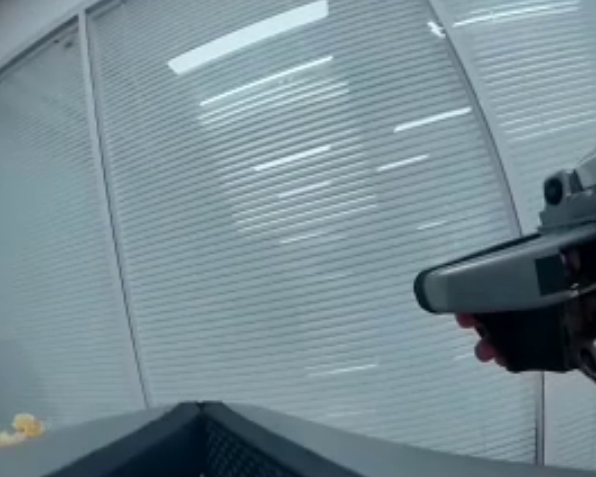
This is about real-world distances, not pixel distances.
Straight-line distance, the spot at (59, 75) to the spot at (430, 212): 1.329 metres.
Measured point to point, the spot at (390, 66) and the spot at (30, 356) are 1.501 metres apart.
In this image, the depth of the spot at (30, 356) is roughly 0.927 metres.
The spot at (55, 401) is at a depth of 0.909 metres.
